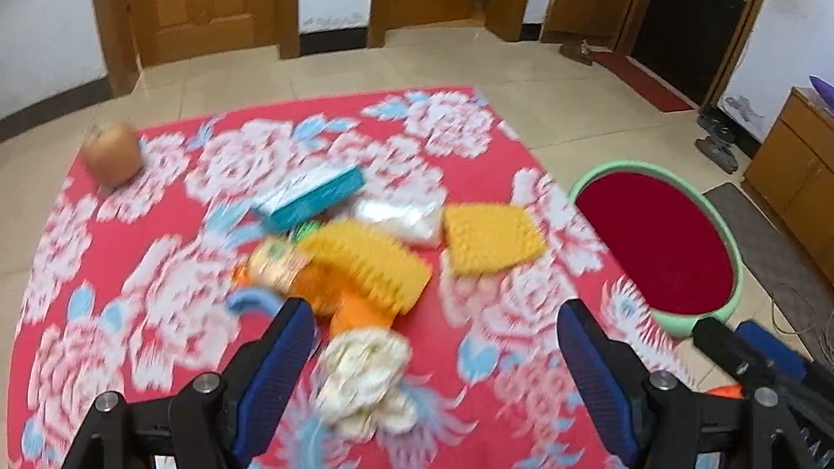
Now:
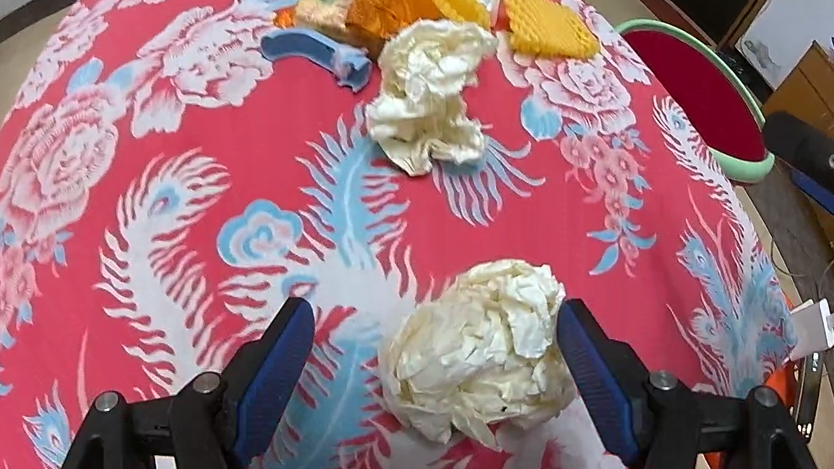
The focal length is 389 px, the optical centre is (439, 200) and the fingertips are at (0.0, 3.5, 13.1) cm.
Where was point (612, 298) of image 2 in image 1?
out of view
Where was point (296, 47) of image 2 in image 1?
[256, 306]
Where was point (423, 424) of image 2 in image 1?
out of view
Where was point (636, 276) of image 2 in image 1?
out of view
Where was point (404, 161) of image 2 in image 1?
[352, 431]
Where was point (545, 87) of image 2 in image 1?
[485, 316]
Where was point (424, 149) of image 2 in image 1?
[366, 422]
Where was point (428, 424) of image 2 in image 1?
out of view
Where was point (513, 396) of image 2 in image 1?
out of view
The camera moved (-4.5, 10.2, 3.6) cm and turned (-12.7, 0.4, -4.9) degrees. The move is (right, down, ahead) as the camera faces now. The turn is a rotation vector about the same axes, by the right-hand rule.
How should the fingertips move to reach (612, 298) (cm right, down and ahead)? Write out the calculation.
Same point in image 1: out of view, so can't triangulate
Depth by eye ≈ 17.4 cm
Right of the camera ≈ 8.6 cm
Down from the camera ≈ 4.8 cm
From the fingertips = (right, down, depth) − fingertips = (8.6, 4.8, 17.4) − (0.0, 3.5, 13.1) = (8.6, 1.3, 4.3) cm
Would closing now pinch that exact spot? no
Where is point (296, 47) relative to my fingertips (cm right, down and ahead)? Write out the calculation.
Same point in image 1: (256, 306)
Lens distortion: too large to triangulate
Depth by eye ≈ 21.5 cm
Right of the camera ≈ -8.8 cm
Down from the camera ≈ -9.4 cm
From the fingertips = (right, down, depth) − fingertips = (-8.8, -9.4, 21.5) − (0.0, 3.5, 13.1) = (-8.8, -12.9, 8.4) cm
Would closing now pinch that exact spot? no
